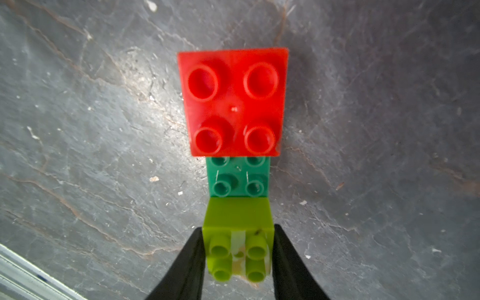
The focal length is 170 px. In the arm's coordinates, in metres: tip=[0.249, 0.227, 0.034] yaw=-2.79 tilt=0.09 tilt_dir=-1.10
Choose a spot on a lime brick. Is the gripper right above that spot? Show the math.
Lime brick: at (237, 215)
Spot straight below the gripper: (237, 242)
Error right in the image: about 0.001 m
Error up in the image: about 0.022 m
Image right, in the arm's axes = (cos(yaw), sin(yaw)) = (cos(-2.79), sin(-2.79)) = (-0.939, -0.344)
Image up, in the arm's axes = (-sin(yaw), cos(yaw)) = (0.344, -0.939)
Move = error right * image right + error up * image up = 0.001 * (-0.939, -0.344) + 0.022 * (0.344, -0.939) = (0.007, -0.021) m
Goal = tip + move = (0.249, 0.227) + (0.007, -0.021) = (0.256, 0.206) m
Distance to move = sqrt(0.007^2 + (-0.021)^2) = 0.022 m
Lined up (within 0.02 m)? 0.022 >= 0.02, so no
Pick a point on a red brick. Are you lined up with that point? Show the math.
Red brick: at (234, 104)
Spot straight below the gripper: (237, 242)
Error right in the image: about -0.001 m
Error up in the image: about 0.074 m
Image right, in the arm's axes = (cos(yaw), sin(yaw)) = (cos(-2.79), sin(-2.79)) = (-0.939, -0.344)
Image up, in the arm's axes = (-sin(yaw), cos(yaw)) = (0.344, -0.939)
Move = error right * image right + error up * image up = -0.001 * (-0.939, -0.344) + 0.074 * (0.344, -0.939) = (0.026, -0.069) m
Goal = tip + move = (0.249, 0.227) + (0.026, -0.069) = (0.275, 0.158) m
Distance to move = sqrt(0.026^2 + (-0.069)^2) = 0.074 m
Lined up (within 0.02 m)? 0.074 >= 0.02, so no
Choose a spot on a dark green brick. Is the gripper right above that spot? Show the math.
Dark green brick: at (239, 179)
Spot straight below the gripper: (237, 242)
Error right in the image: about 0.000 m
Error up in the image: about 0.036 m
Image right, in the arm's axes = (cos(yaw), sin(yaw)) = (cos(-2.79), sin(-2.79)) = (-0.939, -0.344)
Image up, in the arm's axes = (-sin(yaw), cos(yaw)) = (0.344, -0.939)
Move = error right * image right + error up * image up = 0.000 * (-0.939, -0.344) + 0.036 * (0.344, -0.939) = (0.012, -0.034) m
Goal = tip + move = (0.249, 0.227) + (0.012, -0.034) = (0.261, 0.193) m
Distance to move = sqrt(0.012^2 + (-0.034)^2) = 0.036 m
Lined up (within 0.02 m)? 0.036 >= 0.02, so no
